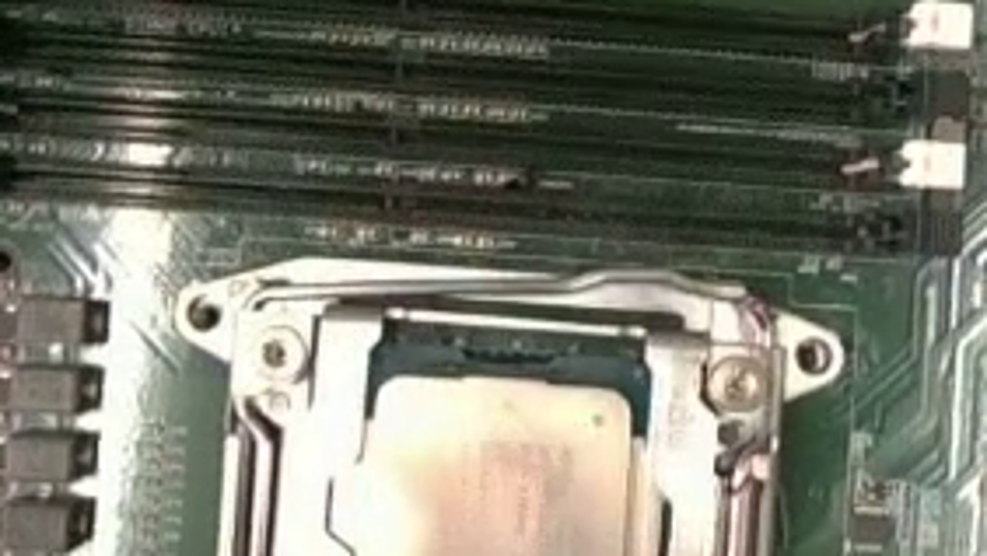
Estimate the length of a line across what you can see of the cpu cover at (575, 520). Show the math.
Actual span: about 8.3 cm
Opposite edges: (222, 505), (774, 529)
Apparent span = sqrt((774 - 222)^2 + (529 - 505)^2) = 553 px
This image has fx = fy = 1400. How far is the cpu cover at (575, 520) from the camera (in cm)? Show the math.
Depth = focal length * actual span / apparent span = 1400 * 8.3 / 553 = 21.0 cm
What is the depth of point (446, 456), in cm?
20.6
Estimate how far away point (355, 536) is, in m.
0.21
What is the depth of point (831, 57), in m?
0.21
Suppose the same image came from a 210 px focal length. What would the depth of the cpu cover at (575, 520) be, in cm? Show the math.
Depth = focal length * actual span / apparent span = 210 * 8.3 / 553 = 3.2 cm
